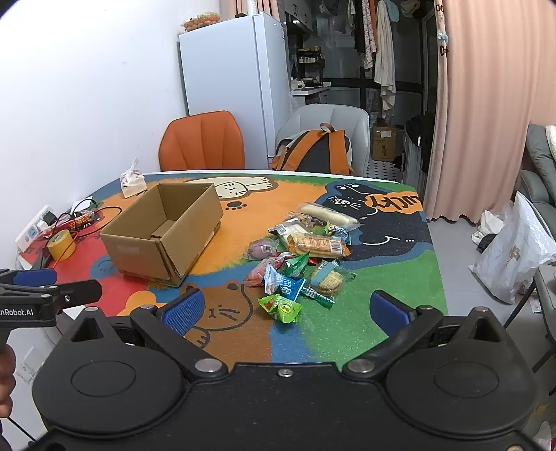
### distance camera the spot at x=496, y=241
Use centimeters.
113.3 centimeters

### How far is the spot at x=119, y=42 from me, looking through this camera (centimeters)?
80.1 centimeters

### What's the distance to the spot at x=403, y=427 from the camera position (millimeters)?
35 millimeters

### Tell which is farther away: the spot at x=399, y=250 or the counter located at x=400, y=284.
the spot at x=399, y=250

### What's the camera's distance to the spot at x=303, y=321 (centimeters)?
33.9 centimeters

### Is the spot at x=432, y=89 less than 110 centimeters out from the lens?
no

